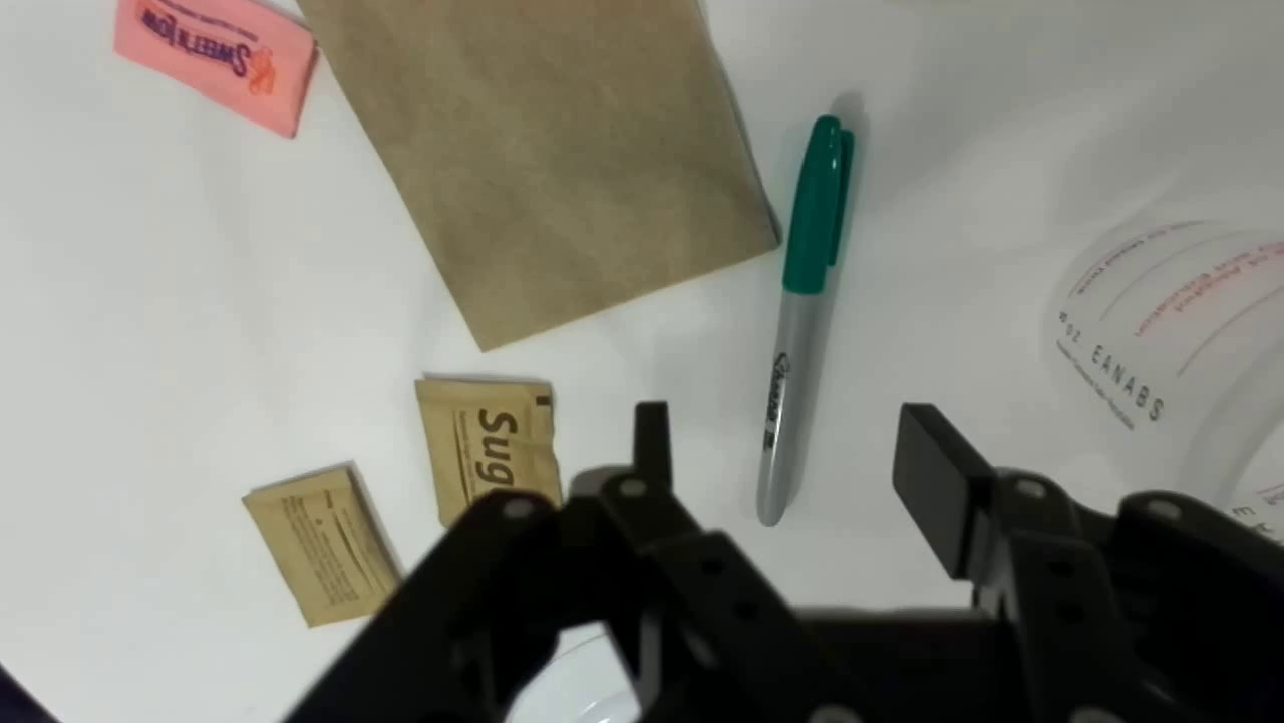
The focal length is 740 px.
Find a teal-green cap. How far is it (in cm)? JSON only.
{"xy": [827, 159], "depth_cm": 21.1}
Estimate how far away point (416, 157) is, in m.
0.23
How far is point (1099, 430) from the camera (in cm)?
18.4
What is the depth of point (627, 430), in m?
0.26
